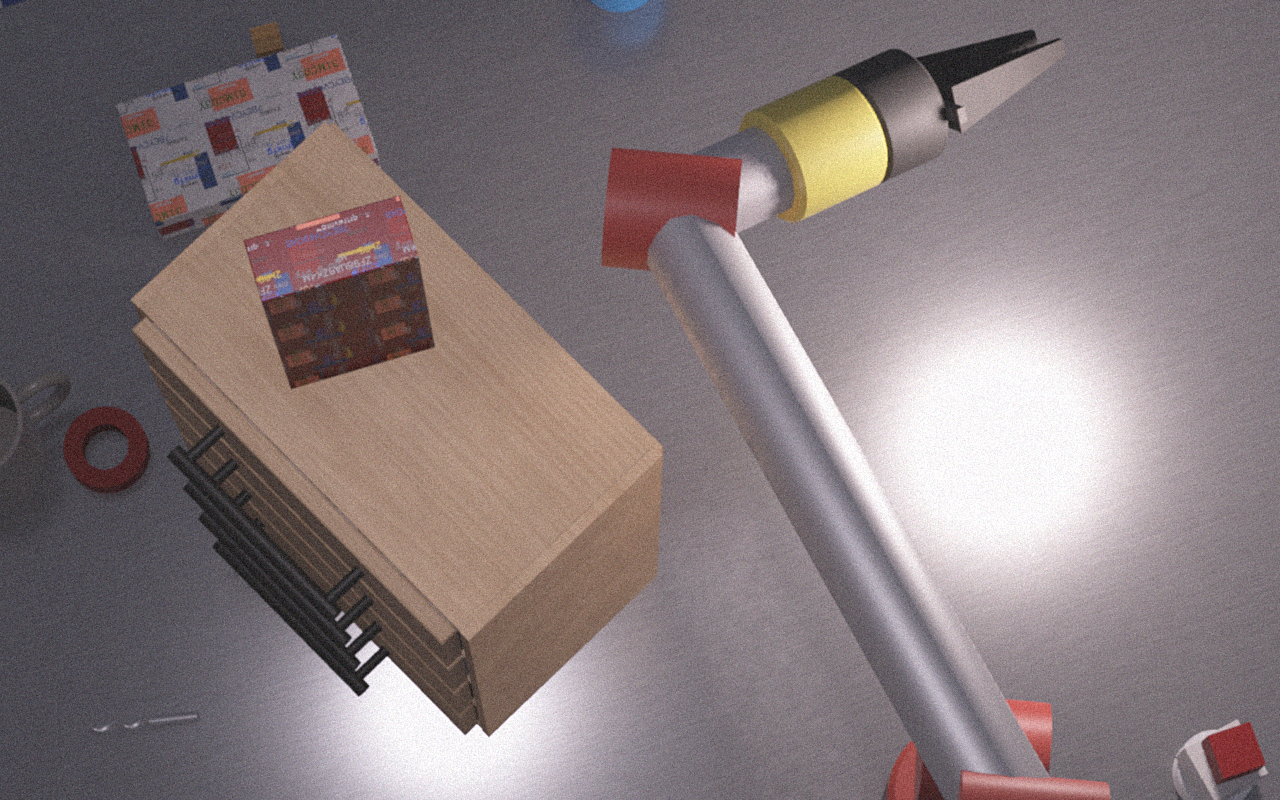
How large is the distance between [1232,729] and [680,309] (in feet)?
1.713

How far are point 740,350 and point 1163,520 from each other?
0.539 metres

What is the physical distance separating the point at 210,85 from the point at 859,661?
60.3 centimetres

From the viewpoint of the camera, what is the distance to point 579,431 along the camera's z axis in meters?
2.227

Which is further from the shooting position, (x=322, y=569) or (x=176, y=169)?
(x=176, y=169)

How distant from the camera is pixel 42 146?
2.640m

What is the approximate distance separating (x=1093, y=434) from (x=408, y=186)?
0.510 metres

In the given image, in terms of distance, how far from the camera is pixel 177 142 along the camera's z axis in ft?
8.527

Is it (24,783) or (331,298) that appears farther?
(24,783)

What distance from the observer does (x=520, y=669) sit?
2.420 m

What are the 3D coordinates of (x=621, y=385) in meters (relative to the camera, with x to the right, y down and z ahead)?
(-0.013, -0.010, 2.599)

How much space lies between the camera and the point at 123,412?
257.3cm

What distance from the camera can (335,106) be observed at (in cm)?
260.6

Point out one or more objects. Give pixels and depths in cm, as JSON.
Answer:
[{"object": "box", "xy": [237, 129], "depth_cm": 260.2}]

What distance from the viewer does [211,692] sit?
2.544 metres

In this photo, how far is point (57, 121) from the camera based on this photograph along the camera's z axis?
2.645m

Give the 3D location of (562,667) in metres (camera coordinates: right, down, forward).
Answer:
(-0.053, 0.182, 2.550)

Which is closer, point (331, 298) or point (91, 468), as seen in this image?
point (331, 298)
